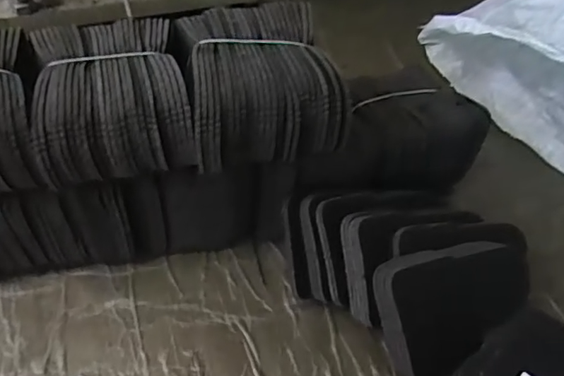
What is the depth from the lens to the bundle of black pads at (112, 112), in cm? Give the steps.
Opposite edges: (30, 111), (190, 111)
True size across the view ≈ 12.7 cm
Size in pixels = 190 − 30 = 160 px
Focal length ≈ 510 px
Depth = focal length × true size ÷ size in pixels = 510 × 12.7 ÷ 160 = 40.5 cm
